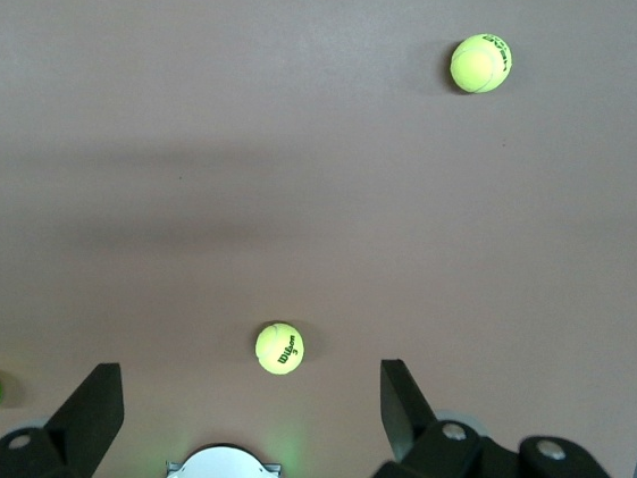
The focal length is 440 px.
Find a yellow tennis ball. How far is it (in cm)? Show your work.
Pixel: (480, 64)
Endpoints: (451, 63), (511, 63)
Span in the image = 511 - 451 = 60 px
Actual span ~ 6.6 cm
Depth = focal length * actual span / span in the image = 440 * 6.6 / 60 = 48.4 cm
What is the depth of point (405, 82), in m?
0.559
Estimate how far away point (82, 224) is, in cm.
61.0
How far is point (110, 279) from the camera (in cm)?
63.2
